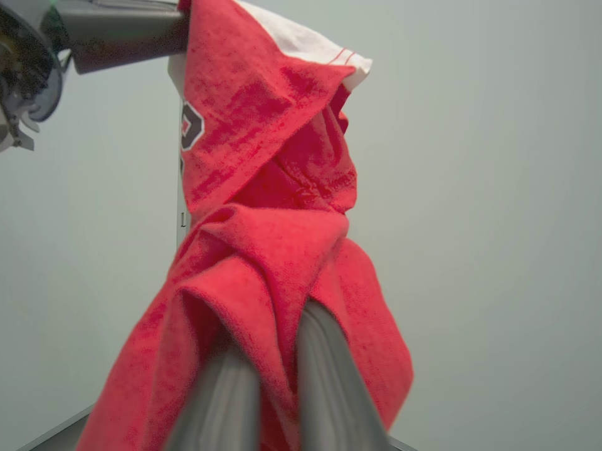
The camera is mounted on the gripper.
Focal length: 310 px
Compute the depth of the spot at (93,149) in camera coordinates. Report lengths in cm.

56.5

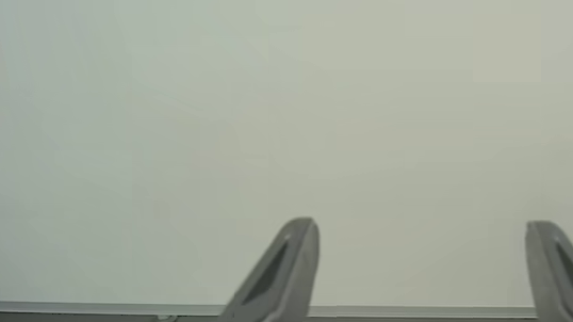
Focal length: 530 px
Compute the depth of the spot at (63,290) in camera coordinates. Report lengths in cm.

76.4

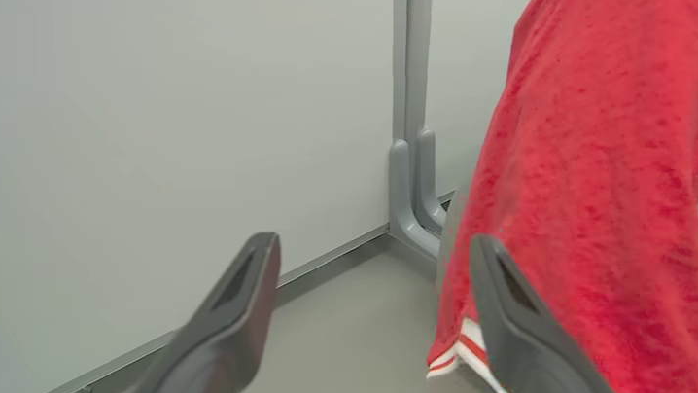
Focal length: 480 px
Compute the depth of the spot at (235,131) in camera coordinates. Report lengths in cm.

56.9

